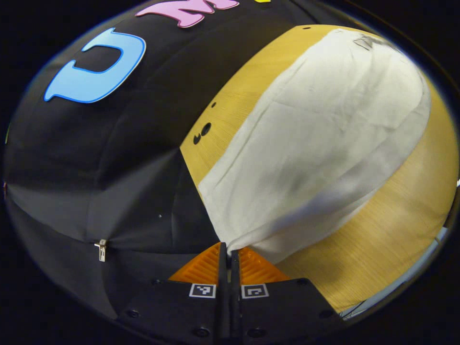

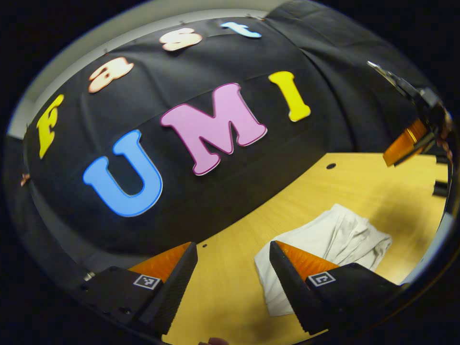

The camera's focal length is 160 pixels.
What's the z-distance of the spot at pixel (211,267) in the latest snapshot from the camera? I'd estimate 51.3 centimeters.
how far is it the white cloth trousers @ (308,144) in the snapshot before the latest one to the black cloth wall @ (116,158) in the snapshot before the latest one Roughly 57.2 centimeters.
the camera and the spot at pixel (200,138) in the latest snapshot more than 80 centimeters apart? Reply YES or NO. NO
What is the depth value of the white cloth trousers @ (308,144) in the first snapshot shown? I'd say 20.1 centimeters.
